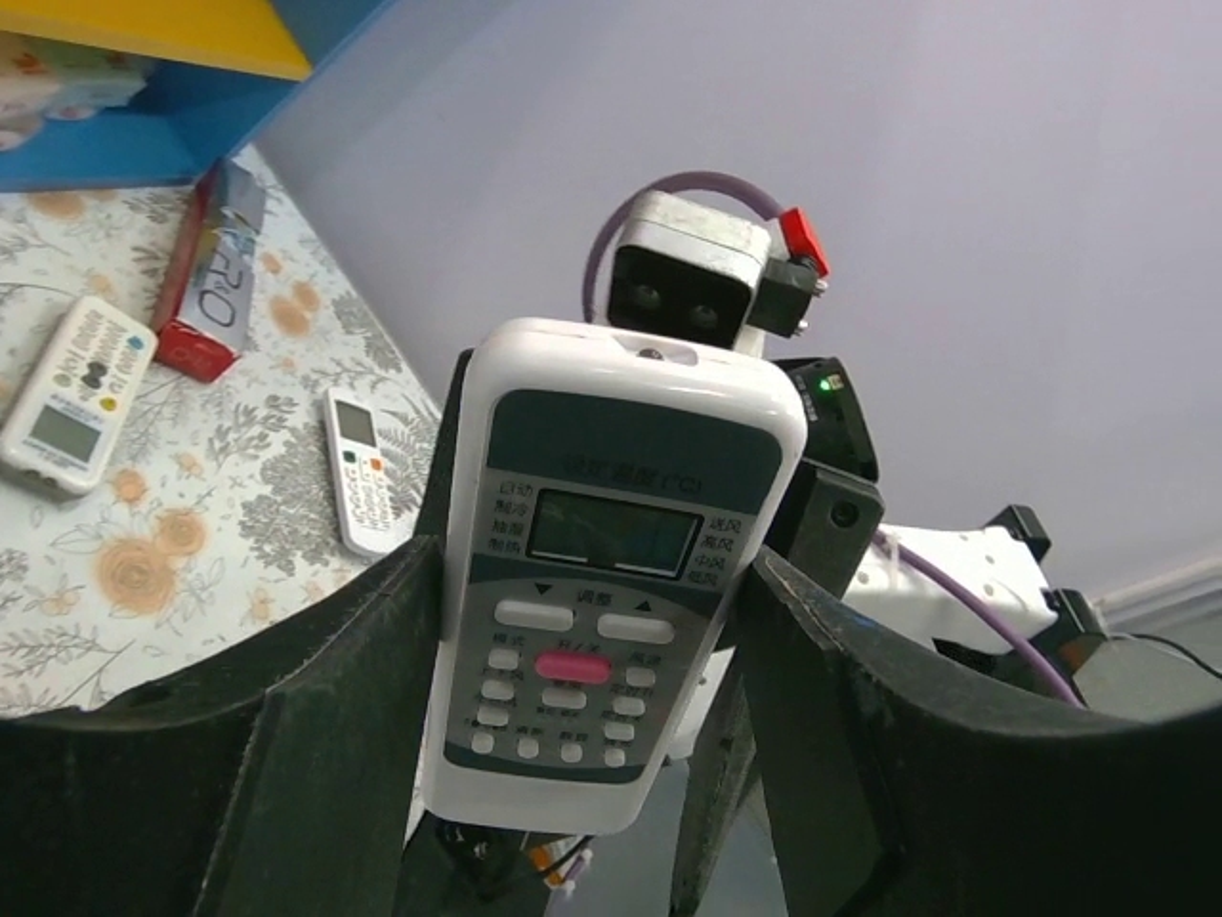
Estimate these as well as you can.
Q1. What's the minimum gripper opening that fits around the remote control at column 625, row 463? Roughly is fine. Reply in plain English.
A1. It's about 0.05 m across.

Q2. Which one is deeper in the image, the remote control at column 625, row 463 or the small white remote at column 69, row 411? Reply in plain English.
A2. That's the small white remote.

